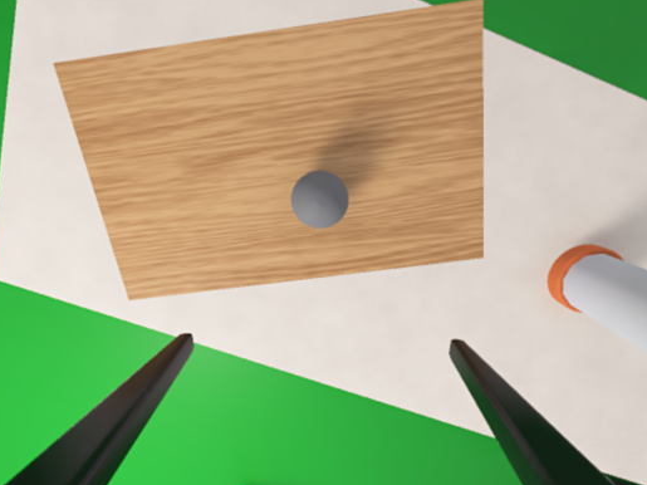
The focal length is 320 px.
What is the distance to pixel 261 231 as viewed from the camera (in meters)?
0.411

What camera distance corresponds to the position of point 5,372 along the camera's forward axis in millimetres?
1258

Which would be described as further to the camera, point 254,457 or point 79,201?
point 254,457

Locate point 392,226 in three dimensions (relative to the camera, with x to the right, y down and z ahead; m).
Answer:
(0.090, -0.021, 0.406)

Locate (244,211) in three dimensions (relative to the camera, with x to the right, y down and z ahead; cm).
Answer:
(-10.0, -4.0, 40.4)

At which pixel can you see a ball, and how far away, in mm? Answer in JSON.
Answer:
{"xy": [319, 199], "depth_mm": 331}

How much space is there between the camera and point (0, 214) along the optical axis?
41.1cm

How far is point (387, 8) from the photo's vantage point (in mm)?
339

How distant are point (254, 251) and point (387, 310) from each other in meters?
0.199

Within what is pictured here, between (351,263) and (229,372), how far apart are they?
103.0 cm

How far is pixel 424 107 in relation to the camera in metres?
0.365

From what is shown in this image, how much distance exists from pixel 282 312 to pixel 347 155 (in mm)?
229

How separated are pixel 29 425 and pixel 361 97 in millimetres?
1823

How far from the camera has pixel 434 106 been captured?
365 millimetres

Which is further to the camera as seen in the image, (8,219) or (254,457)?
(254,457)

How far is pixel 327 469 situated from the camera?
1367 mm

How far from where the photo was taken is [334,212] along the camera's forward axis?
0.341 meters
